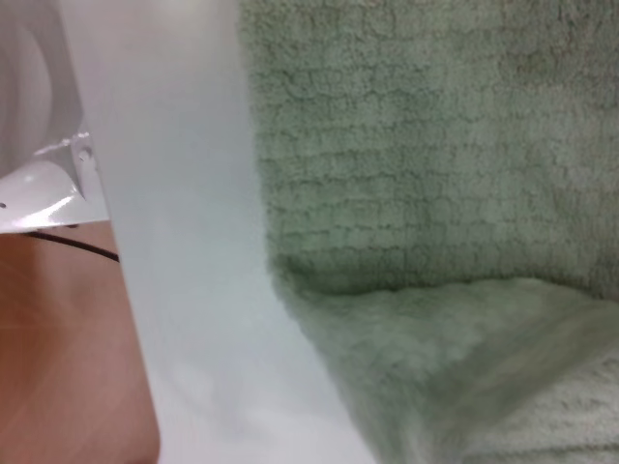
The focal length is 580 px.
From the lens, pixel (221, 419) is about 0.24 m away.
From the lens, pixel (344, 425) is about 0.24 m away.
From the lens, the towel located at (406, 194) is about 0.20 m away.
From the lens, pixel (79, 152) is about 0.20 m away.
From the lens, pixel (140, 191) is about 0.21 m away.
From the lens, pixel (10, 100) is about 0.20 m away.
